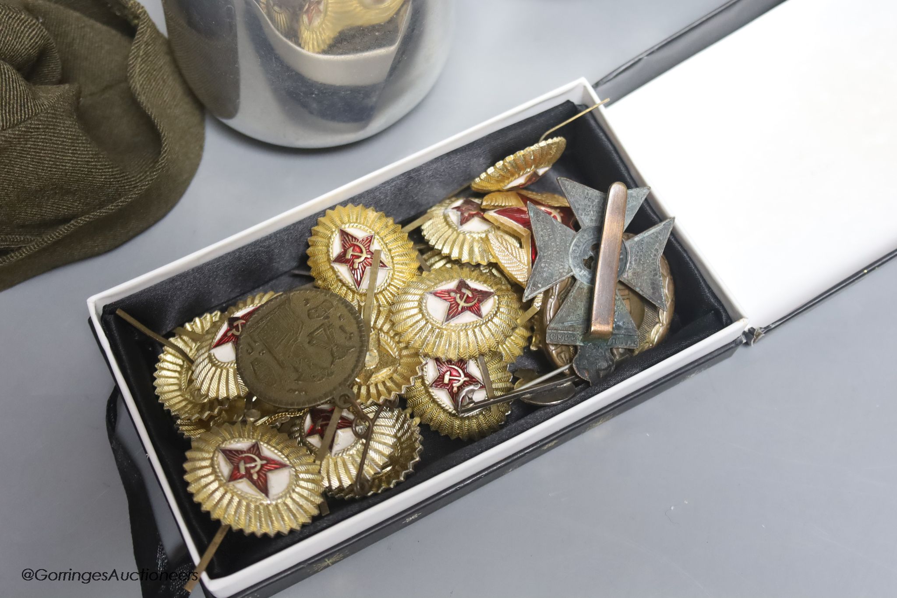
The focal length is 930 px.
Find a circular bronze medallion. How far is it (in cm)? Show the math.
Position in the image: (302, 349)
Endpoints: (240, 376), (362, 321)
Span in pixels = sqrt((362 - 240)^2 + (376 - 321)^2) = 134 px
True span: about 3.3 cm
Depth = focal length * true span / span in pixels = 930 * 3.3 / 134 = 22.9 cm
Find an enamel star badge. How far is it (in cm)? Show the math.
Position in the image: (254, 479)
Endpoints: (188, 454), (319, 504)
Span in pixels = sqrt((319 - 188)^2 + (504 - 454)^2) = 140 px
True span: about 3.4 cm
Depth = focal length * true span / span in pixels = 930 * 3.4 / 140 = 22.6 cm
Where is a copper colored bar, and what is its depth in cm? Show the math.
Position in the image: (608, 263)
Endpoints: (599, 337), (619, 183)
Span in pixels = sqrt((619 - 599)^2 + (337 - 183)^2) = 155 px
True span: about 4.1 cm
Depth = focal length * true span / span in pixels = 930 * 4.1 / 155 = 24.6 cm
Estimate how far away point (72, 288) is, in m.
0.29
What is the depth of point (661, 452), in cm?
27.7
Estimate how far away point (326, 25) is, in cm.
24.7
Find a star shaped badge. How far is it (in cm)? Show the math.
Position in the image: (583, 259)
Endpoints: (594, 189), (595, 341)
Span in pixels = sqrt((595 - 594)^2 + (341 - 189)^2) = 152 px
True span: about 4.1 cm
Depth = focal length * true span / span in pixels = 930 * 4.1 / 152 = 25.1 cm
